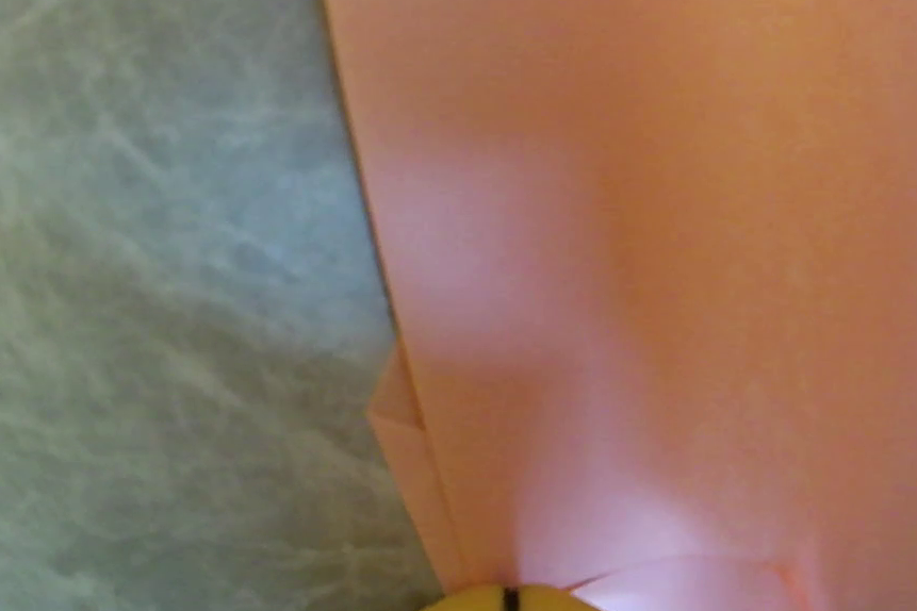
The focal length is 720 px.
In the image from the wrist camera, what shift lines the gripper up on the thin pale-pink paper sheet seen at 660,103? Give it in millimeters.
right by 25 millimetres and up by 61 millimetres
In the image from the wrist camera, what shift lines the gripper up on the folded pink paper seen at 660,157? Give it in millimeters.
right by 26 millimetres and up by 55 millimetres
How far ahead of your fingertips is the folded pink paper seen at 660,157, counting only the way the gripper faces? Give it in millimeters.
14 millimetres
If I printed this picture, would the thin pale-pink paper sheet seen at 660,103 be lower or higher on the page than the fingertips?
higher
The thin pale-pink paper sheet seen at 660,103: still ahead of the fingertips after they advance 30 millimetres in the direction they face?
no
